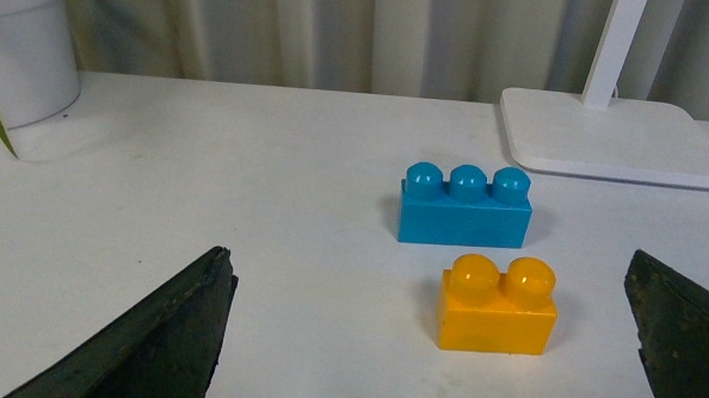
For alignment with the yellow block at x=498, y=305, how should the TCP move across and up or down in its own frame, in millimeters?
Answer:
right: 59 millimeters, down: 136 millimeters
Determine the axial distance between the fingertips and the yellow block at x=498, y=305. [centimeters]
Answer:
12.3 centimeters
